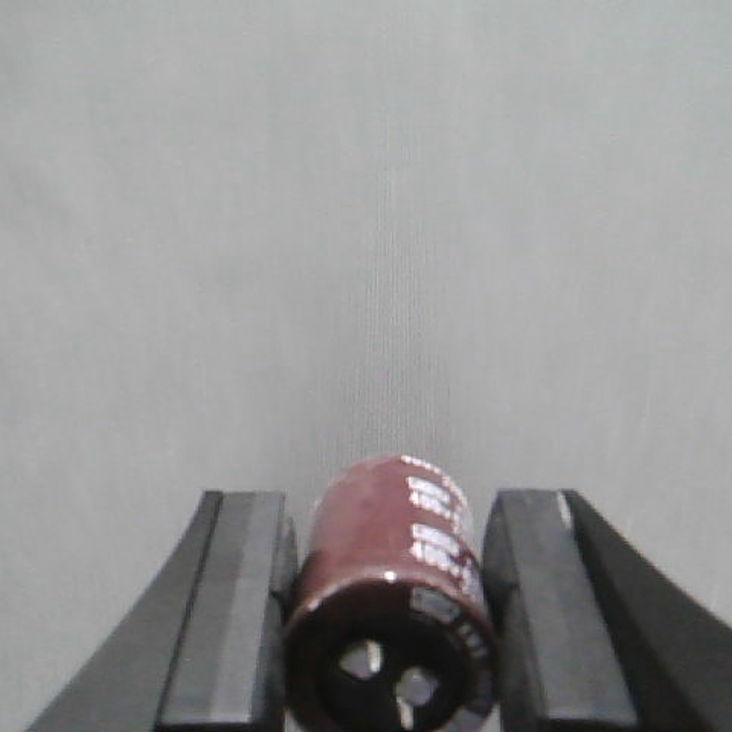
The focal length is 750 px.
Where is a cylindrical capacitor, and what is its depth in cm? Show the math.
Position in the image: (391, 633)
Endpoints: (296, 593), (481, 593)
Apparent span = 481 - 296 = 185 px
Real span ≈ 2.5 cm
Distance = focal length × real span / apparent span = 750 × 2.5 / 185 = 10.1 cm
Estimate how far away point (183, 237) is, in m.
0.454
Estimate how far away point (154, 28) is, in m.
0.572
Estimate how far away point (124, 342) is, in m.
0.407
